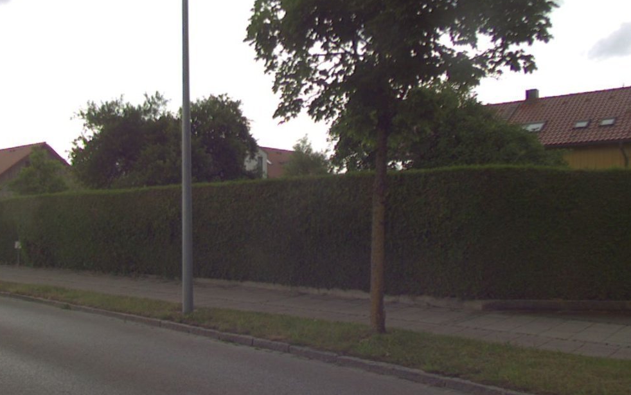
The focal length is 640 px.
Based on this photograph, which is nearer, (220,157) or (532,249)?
(532,249)

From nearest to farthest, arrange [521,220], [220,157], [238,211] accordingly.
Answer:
[521,220]
[238,211]
[220,157]

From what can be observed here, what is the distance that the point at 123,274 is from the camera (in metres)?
15.3

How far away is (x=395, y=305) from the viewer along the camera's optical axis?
430 inches

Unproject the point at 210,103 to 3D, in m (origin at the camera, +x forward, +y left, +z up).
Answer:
(25.99, 4.33, 3.76)

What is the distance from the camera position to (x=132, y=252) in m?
14.8

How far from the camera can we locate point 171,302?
34.8 ft

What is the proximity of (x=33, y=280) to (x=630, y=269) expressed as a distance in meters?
12.4

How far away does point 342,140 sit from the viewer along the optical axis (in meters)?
17.6

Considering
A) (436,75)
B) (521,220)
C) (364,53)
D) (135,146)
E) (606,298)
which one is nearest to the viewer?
(436,75)

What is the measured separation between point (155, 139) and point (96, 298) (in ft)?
44.0

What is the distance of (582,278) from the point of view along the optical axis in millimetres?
10754

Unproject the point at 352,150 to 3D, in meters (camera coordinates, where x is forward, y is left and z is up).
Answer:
(17.96, -0.94, 1.23)

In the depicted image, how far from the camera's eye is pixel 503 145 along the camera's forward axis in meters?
16.6

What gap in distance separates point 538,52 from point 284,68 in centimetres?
307

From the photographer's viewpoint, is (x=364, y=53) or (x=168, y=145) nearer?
(x=364, y=53)

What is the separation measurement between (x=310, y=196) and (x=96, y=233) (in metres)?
6.38

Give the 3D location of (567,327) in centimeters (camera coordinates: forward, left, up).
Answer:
(910, -325, -166)

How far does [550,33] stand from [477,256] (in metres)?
4.25

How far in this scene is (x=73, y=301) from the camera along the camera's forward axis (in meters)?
10.9

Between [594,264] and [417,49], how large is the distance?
5319mm

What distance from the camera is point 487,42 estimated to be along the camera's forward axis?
727 cm

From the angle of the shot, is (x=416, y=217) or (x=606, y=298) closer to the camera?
(x=416, y=217)
